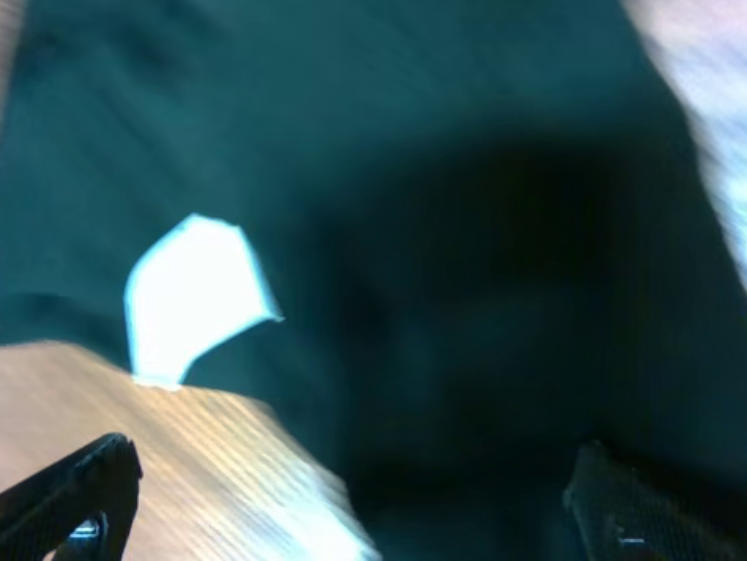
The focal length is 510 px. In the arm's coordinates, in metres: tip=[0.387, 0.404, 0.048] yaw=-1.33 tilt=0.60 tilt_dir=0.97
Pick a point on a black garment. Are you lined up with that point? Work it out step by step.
Black garment: pixel (434, 141)
Going straight down, the gripper lands at: (430, 404)
Gap right in the picture ≈ 0.001 m
Gap up in the picture ≈ 0.072 m
Picture right, in the arm's axes = (cos(yaw), sin(yaw)) = (cos(-1.33), sin(-1.33)) = (0.238, -0.971)
Picture up, in the arm's axes = (-sin(yaw), cos(yaw)) = (0.971, 0.238)
Move = gap right × picture right + gap up × picture up = 0.001 × (0.238, -0.971) + 0.072 × (0.971, 0.238) = (0.070, 0.016) m
Goal = tip + move = (0.387, 0.404) + (0.070, 0.016) = (0.457, 0.420) m
Distance to move = √(0.070² + 0.016²) = 0.072 m
Lined up (within 0.02 m)? 0.072 ≥ 0.02, so no
